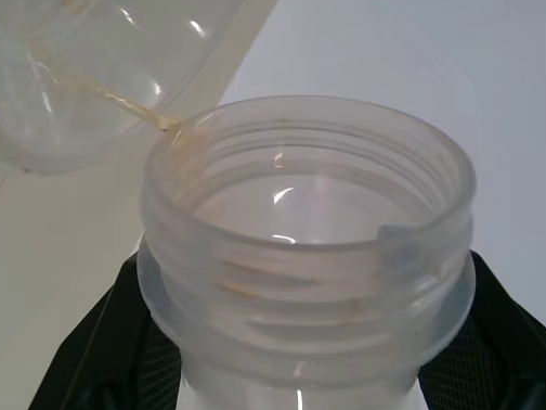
The distance between the lens and point (56, 368) is 6 centimeters.
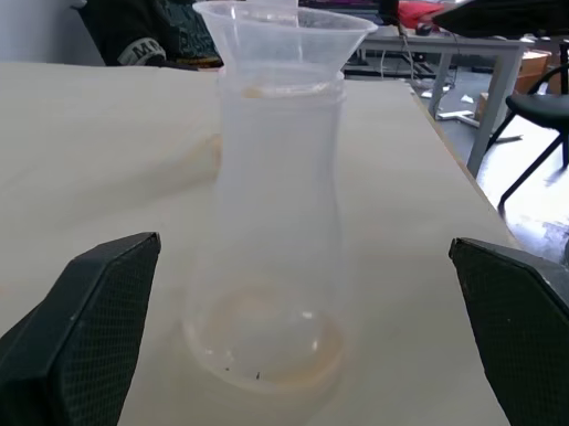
The distance between the lens and point (492, 18) is 27 centimeters.
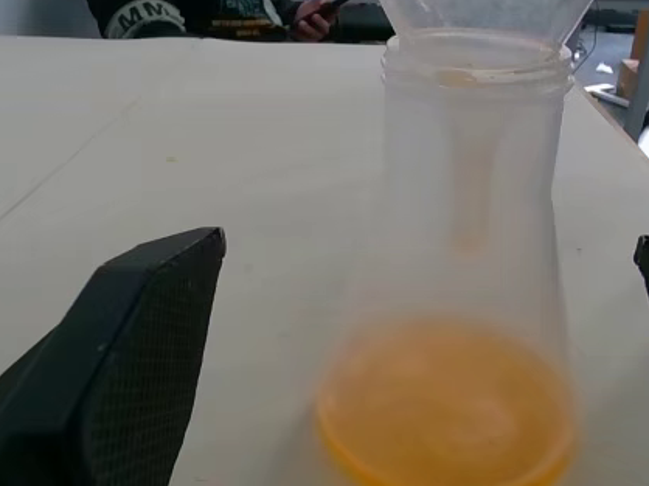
The distance between the lens and point (309, 444) is 20 centimeters.
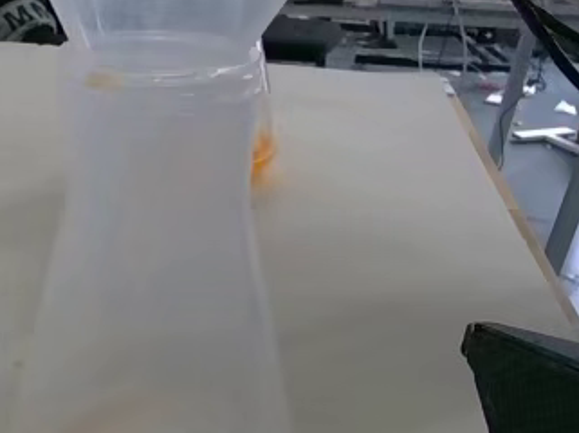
The distance between the lens and point (468, 213) is 42 centimeters.
